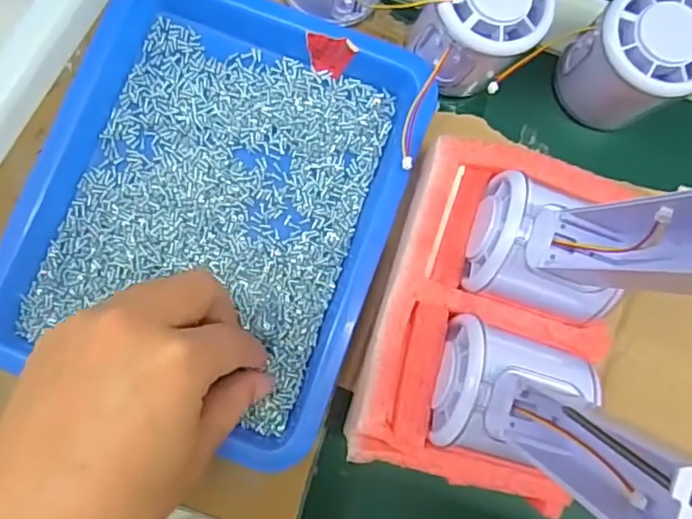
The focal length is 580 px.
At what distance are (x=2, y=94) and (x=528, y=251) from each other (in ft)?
0.721

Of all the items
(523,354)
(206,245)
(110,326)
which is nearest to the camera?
(110,326)

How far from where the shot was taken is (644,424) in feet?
1.032

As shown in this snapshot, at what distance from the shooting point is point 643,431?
31.5 cm

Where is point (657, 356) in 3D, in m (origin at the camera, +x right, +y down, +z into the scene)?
(0.156, 0.049, 0.317)

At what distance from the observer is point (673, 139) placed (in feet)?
1.125

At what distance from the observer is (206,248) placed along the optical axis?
0.297 meters

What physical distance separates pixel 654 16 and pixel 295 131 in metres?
0.176

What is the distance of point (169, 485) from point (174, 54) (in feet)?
0.719

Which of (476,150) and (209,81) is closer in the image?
(476,150)

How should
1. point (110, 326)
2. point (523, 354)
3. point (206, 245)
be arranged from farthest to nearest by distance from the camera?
point (206, 245), point (523, 354), point (110, 326)

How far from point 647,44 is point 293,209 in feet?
0.600

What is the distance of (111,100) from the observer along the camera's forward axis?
11.69 inches

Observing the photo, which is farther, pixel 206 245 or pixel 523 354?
pixel 206 245

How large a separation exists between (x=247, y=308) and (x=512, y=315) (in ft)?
0.419

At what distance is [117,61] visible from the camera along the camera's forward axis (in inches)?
11.55

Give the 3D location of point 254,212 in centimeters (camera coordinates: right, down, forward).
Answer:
(-4.9, -2.5, 30.4)

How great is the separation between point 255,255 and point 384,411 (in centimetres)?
10.1

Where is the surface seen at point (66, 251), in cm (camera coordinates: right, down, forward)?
(-14.5, -0.4, 29.0)

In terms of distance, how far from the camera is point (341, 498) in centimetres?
30.3

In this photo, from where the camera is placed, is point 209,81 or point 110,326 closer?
point 110,326

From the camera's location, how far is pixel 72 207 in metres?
0.293

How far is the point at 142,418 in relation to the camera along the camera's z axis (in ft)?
0.645
